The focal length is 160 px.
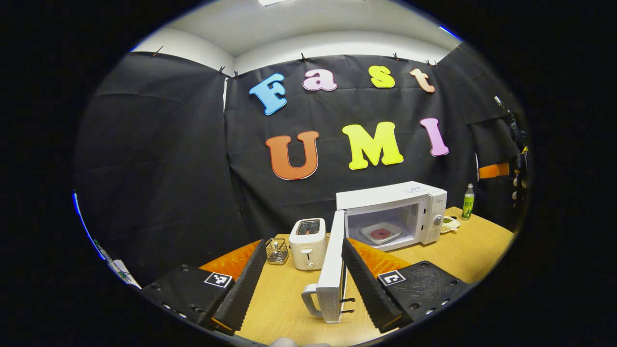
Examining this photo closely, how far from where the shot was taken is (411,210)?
0.466m

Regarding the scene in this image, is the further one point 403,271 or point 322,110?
point 322,110

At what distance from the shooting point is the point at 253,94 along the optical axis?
854 millimetres

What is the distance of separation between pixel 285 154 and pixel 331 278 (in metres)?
0.759

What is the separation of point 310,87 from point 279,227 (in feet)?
3.297

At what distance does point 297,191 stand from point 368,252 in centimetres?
73.9

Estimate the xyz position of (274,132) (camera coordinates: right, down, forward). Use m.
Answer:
(-0.193, -0.288, 0.851)

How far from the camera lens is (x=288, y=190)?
0.841 metres

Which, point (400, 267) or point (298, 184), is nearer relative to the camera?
point (400, 267)

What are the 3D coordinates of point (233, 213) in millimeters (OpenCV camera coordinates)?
(-431, 249, 808)

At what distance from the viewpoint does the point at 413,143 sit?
2.492 ft

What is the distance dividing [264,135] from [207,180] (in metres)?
0.436

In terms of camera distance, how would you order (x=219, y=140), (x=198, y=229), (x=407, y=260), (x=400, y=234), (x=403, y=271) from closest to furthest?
(x=403, y=271), (x=407, y=260), (x=400, y=234), (x=198, y=229), (x=219, y=140)

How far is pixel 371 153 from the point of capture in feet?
2.659

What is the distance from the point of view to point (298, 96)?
831 mm

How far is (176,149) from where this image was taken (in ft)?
1.842

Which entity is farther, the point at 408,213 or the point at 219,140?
the point at 219,140

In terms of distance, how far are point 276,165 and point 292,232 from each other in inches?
18.47

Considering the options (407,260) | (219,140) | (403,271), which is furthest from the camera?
(219,140)

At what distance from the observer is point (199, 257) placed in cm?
56.3

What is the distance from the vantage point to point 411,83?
0.707m

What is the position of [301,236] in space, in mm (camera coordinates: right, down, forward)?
(-19, 217, 452)

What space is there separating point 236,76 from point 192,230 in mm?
1218
